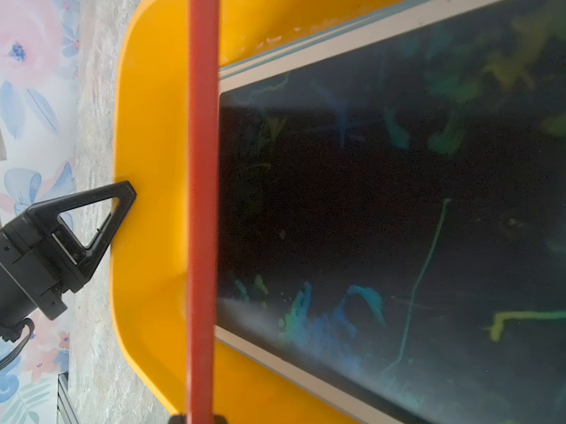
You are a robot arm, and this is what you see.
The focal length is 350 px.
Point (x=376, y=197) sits 0.18 metres from the camera.
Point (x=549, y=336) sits 0.14 metres from the camera.
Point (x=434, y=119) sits 0.16 metres from the camera.
